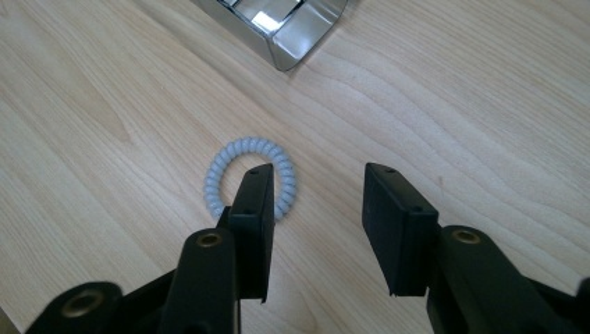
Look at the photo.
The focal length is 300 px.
What's the camera's distance to the spot at pixel (x=110, y=201), in inches?
Answer:
7.1 in
the depth at the spot at pixel (x=105, y=14), in inches?
Answer:
8.2 in
How far does the camera sit from the spot at pixel (x=135, y=162), in inches?
Answer:
7.3 in
Depth check: is the spot at pixel (x=169, y=149) in front of the spot at pixel (x=362, y=276) from the camera's point of view?
Answer:
no
Compute the depth of the spot at pixel (x=458, y=238) in camera coordinates. I need it in inches.
Answer:
2.7 in
